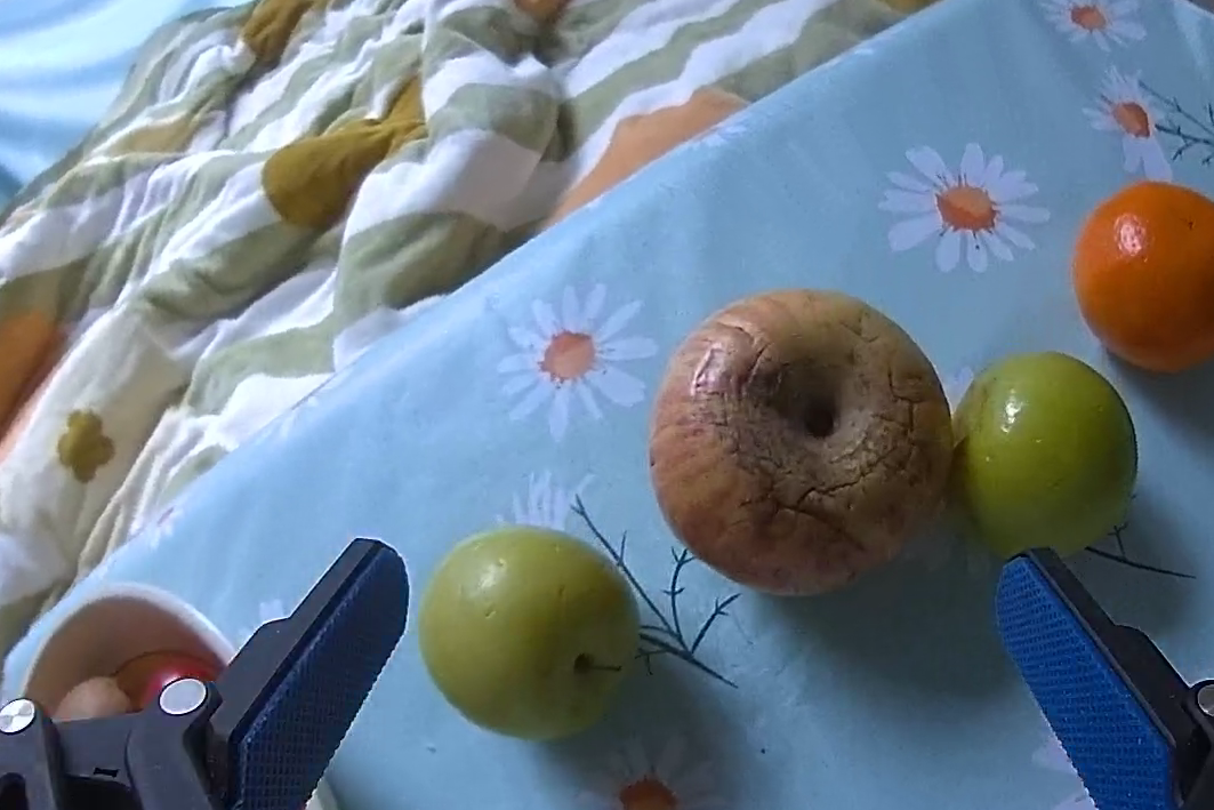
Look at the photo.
Operator: Which one is less deep in the scene, the orange or the green apple seen at (527, 631)?
Robot: green apple
Operator: How far should the jaws open to grab the wrinkled brown apple seen at (798, 440)? Use cm. Leave out the unit.
Robot: 6.9
Operator: Can you tell how far the wrinkled brown apple seen at (798, 440) is from the camera? Use cm. Leave out the unit.
Robot: 14.4
Operator: Estimate the true distance between the green apple seen at (527, 631) and the orange seen at (1162, 274). Use cm. Leave out the unit.
Robot: 18.5
